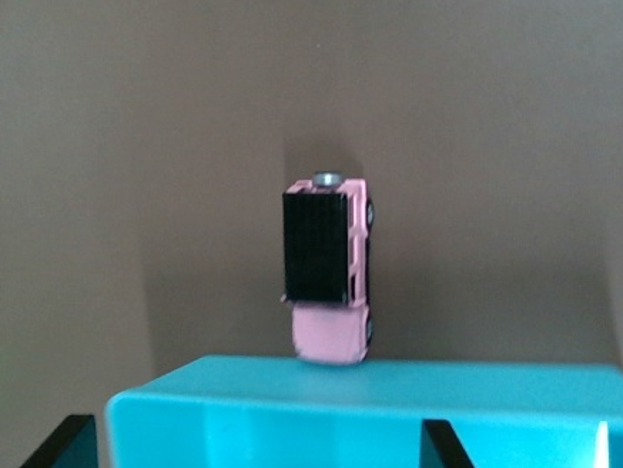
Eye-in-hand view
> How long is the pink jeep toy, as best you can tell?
about 12.8cm
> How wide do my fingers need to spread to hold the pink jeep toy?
about 5.2cm
